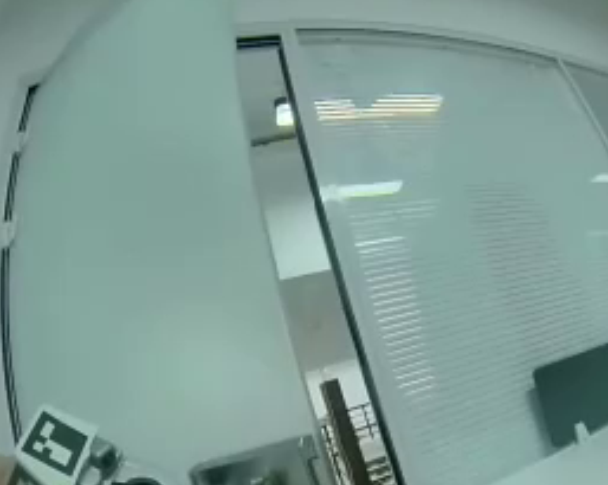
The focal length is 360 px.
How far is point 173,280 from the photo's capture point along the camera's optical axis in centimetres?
88.1

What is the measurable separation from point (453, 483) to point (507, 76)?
1.496m

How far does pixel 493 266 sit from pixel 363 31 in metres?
0.984

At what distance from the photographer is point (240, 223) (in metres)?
0.949

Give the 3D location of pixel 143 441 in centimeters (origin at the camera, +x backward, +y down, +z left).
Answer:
(-72.0, 40.6, 38.2)

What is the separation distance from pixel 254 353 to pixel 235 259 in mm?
235

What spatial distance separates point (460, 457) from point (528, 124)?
1.201m

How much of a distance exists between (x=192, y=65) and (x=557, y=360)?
144.0 centimetres

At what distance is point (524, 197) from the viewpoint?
3.372ft

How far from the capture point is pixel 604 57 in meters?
1.515

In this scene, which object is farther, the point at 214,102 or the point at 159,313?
the point at 214,102

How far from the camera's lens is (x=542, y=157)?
3.661 ft

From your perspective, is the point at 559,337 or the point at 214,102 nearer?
the point at 559,337

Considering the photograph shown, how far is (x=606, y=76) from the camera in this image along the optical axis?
4.717 feet

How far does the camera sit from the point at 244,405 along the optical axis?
0.755 metres

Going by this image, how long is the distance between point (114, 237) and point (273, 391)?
0.554m

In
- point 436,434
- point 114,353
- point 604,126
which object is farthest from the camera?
point 604,126

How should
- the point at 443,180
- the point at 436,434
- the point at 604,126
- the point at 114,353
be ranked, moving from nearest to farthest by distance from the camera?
the point at 436,434 → the point at 114,353 → the point at 443,180 → the point at 604,126

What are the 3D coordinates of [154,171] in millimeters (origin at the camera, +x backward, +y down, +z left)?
(-1013, -197, 398)

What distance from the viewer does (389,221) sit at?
96.2 centimetres

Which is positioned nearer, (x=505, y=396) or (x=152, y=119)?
(x=505, y=396)

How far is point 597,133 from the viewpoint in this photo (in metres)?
1.219

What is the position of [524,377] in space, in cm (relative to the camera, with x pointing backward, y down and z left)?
(-76.9, 33.9, -57.5)
